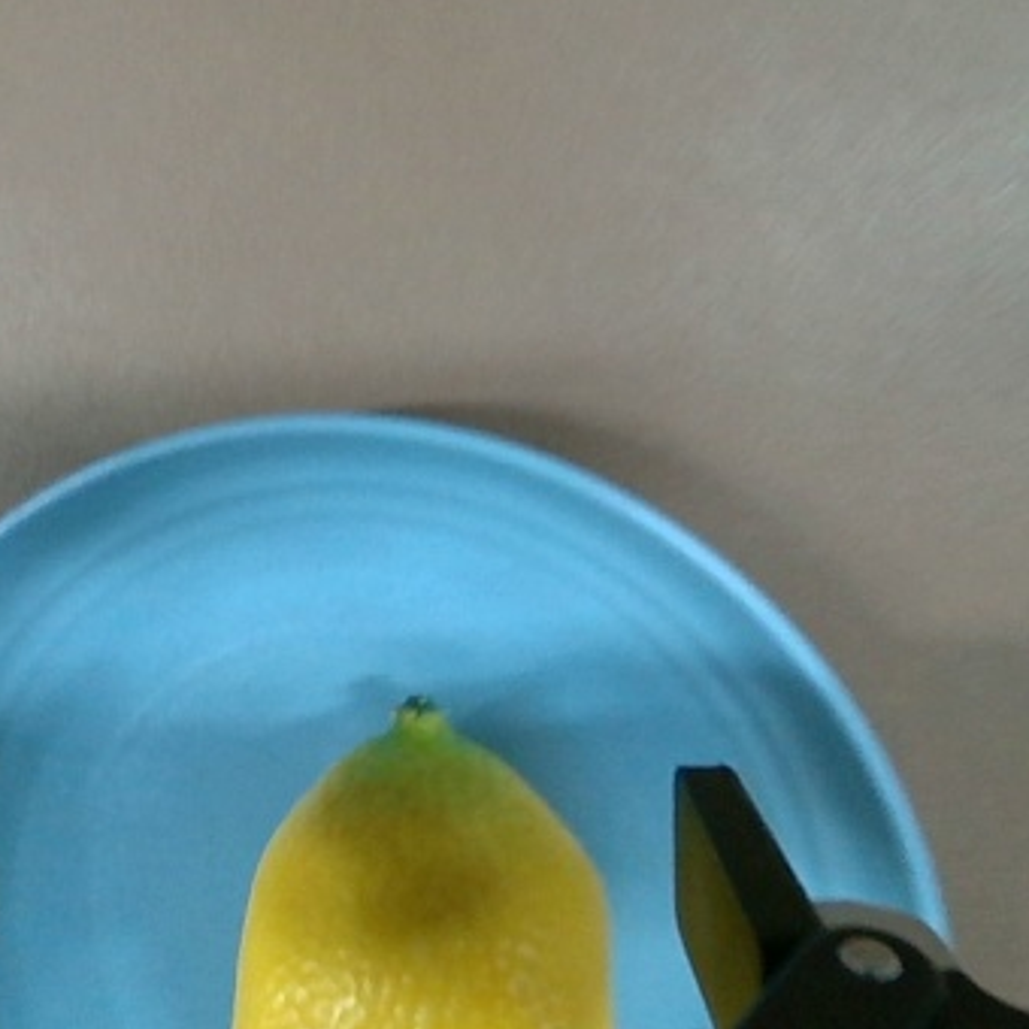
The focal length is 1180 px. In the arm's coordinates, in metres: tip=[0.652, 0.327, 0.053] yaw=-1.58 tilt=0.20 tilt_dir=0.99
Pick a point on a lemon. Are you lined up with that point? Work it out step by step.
Lemon: pixel (425, 936)
Where the gripper would land: (380, 705)
Gap right in the picture ≈ 0.013 m
Gap up in the picture ≈ -0.021 m
Picture right, in the arm's axes = (cos(yaw), sin(yaw)) = (cos(-1.58), sin(-1.58)) = (-0.009, -1.000)
Picture up, in the arm's axes = (-sin(yaw), cos(yaw)) = (1.000, -0.009)
Move = gap right × picture right + gap up × picture up = 0.013 × (-0.009, -1.000) + (-0.021) × (1.000, -0.009) = (-0.021, -0.013) m
Target = tip + move = (0.652, 0.327) + (-0.021, -0.013) = (0.631, 0.314) m
Distance to move = √((-0.021)² + (-0.013)²) = 0.025 m
Lined up (within 0.02 m)? 0.025 ≥ 0.02, so no
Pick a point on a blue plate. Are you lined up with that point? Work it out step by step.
Blue plate: pixel (183, 627)
Where the gripper would land: (380, 705)
Gap right in the picture ≈ -0.038 m
Gap up in the picture ≈ 0.010 m
Picture right, in the arm's axes = (cos(yaw), sin(yaw)) = (cos(-1.58), sin(-1.58)) = (-0.009, -1.000)
Picture up, in the arm's axes = (-sin(yaw), cos(yaw)) = (1.000, -0.009)
Move = gap right × picture right + gap up × picture up = -0.038 × (-0.009, -1.000) + 0.010 × (1.000, -0.009) = (0.010, 0.038) m
Target = tip + move = (0.652, 0.327) + (0.010, 0.038) = (0.662, 0.365) m
Distance to move = √(0.010² + 0.038²) = 0.039 m
Lined up (within 0.02 m)? 0.039 ≥ 0.02, so no
